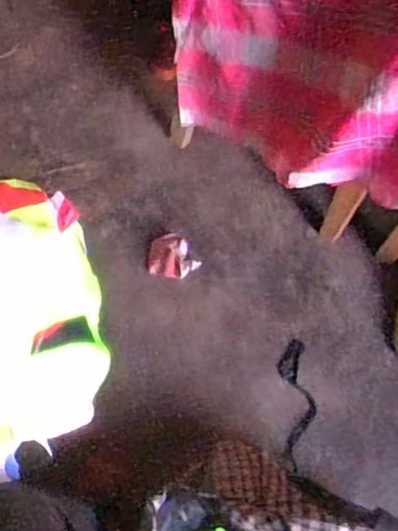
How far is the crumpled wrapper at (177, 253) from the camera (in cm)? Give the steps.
Edges: (146, 262), (202, 262)
True size ≈ 10.0 cm
Size in pixels = 202 − 146 = 56 px
Focal length ≈ 600 px
Depth = focal length × true size ÷ size in pixels = 600 × 10.0 ÷ 56 = 107.1 cm
